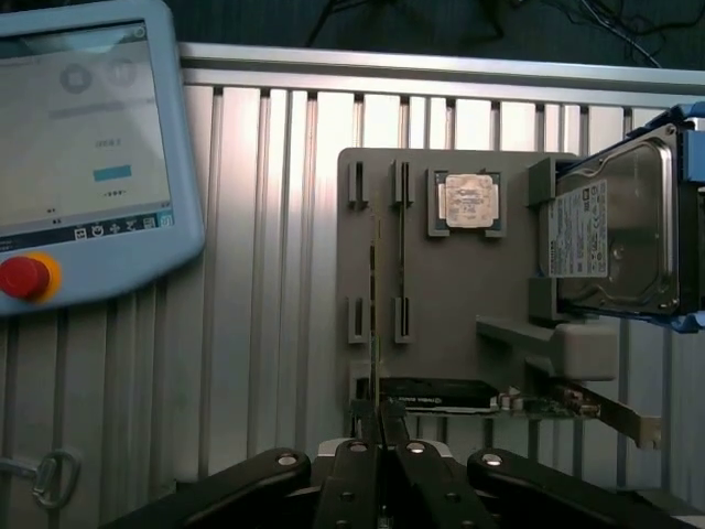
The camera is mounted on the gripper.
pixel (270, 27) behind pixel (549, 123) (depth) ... 32.6 inches.
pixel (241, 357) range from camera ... 14.1 inches.
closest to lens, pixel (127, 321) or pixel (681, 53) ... Pixel (127, 321).
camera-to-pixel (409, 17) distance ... 48.0 inches.
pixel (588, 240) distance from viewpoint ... 11.3 inches.
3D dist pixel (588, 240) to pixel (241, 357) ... 10.8 inches.
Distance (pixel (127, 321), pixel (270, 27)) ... 43.9 inches.
